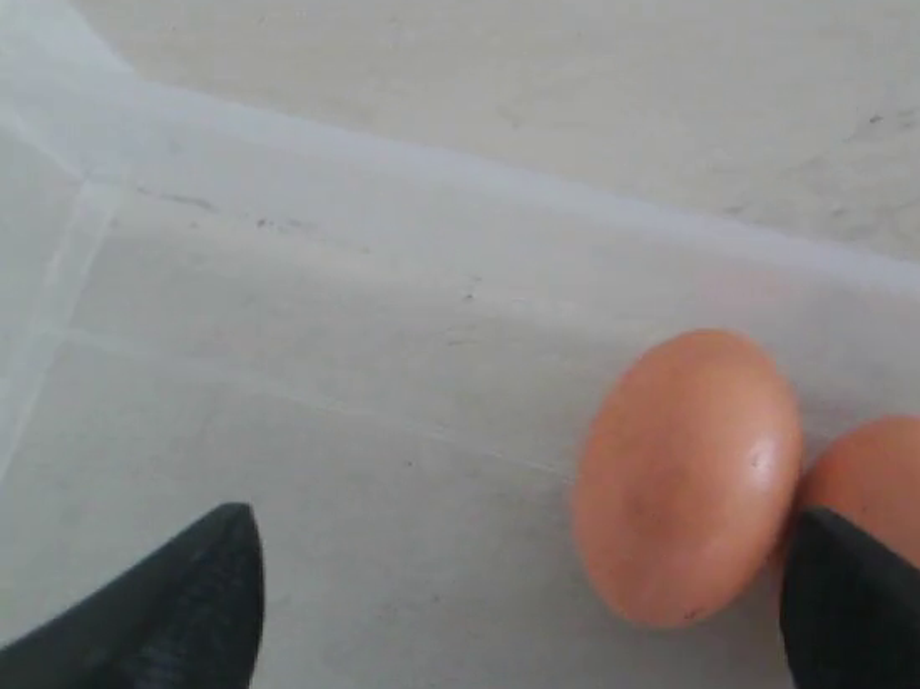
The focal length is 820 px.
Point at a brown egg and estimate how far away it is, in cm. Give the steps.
Position in the image: (690, 462)
Edges: (641, 622), (732, 334)
Apparent size = √((732 − 641)² + (622 − 334)²) = 302 px
True size ≈ 6.0 cm
Distance from the camera = focal length × true size ÷ apparent size = 820 × 6.0 ÷ 302 = 16.3 cm
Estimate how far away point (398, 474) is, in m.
0.204
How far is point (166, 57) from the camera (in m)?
0.235
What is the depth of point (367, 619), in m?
0.196
